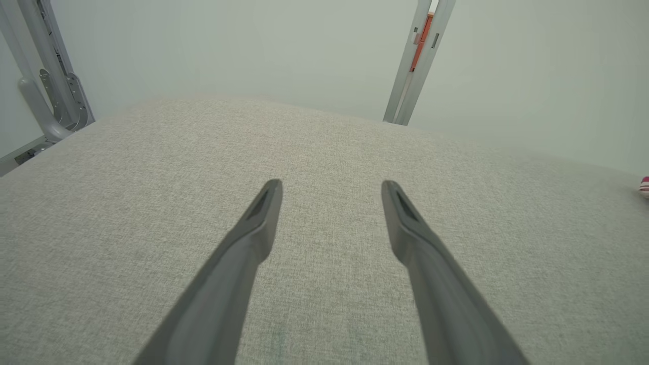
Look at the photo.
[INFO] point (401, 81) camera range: 69.3cm.
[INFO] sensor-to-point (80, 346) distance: 13.3cm.
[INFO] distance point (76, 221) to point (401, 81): 71.9cm.
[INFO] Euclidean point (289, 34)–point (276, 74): 11.3cm.
